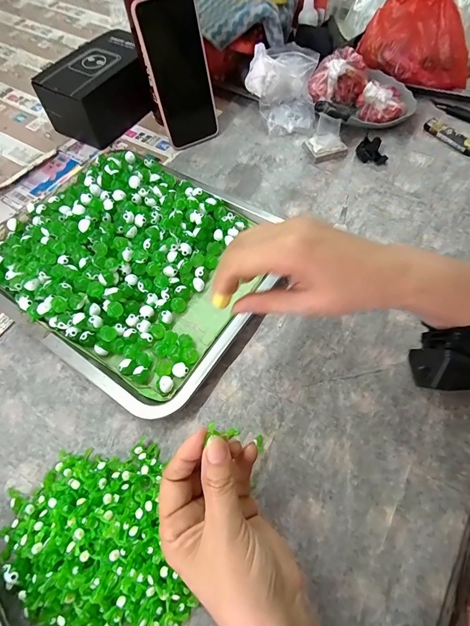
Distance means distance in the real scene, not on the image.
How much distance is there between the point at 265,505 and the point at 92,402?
0.590 ft

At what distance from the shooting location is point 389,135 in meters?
0.475

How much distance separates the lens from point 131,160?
429mm

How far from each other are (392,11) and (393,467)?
1.949ft

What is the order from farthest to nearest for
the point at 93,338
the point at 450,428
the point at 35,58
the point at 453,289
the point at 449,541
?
the point at 35,58
the point at 93,338
the point at 450,428
the point at 449,541
the point at 453,289

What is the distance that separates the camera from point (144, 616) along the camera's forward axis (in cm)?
22.9

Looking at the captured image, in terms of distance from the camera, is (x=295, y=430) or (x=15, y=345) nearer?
(x=295, y=430)

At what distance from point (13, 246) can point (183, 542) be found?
0.341 meters

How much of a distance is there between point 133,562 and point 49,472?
0.344 feet

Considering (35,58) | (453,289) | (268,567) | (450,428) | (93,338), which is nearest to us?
(268,567)

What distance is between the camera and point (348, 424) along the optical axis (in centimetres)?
29.2

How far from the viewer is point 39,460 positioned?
29.1 cm

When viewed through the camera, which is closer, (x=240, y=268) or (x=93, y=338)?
(x=240, y=268)

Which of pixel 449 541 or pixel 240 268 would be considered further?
pixel 449 541

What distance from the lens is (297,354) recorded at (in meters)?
0.326

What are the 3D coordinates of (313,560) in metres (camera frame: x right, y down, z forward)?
(0.058, 0.184, 0.247)

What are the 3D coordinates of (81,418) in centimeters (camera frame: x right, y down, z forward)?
(-14.1, 9.7, 30.6)

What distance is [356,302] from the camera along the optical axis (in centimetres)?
21.3

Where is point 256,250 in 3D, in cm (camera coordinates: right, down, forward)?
(1.3, -3.8, 20.0)

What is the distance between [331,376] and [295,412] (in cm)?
4.9

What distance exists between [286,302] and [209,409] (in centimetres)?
14.2

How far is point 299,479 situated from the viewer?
27.3cm

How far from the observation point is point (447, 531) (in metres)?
0.251
